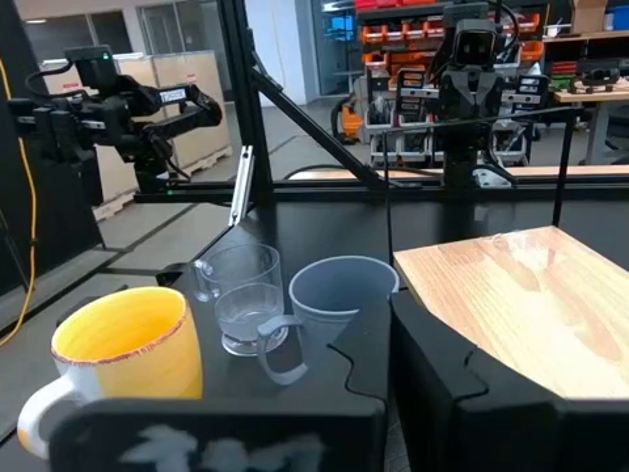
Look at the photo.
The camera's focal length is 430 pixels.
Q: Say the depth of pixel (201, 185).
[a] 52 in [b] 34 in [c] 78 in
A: b
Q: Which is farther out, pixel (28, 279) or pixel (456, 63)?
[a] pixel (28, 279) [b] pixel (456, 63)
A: a
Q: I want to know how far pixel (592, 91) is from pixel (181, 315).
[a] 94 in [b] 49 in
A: a
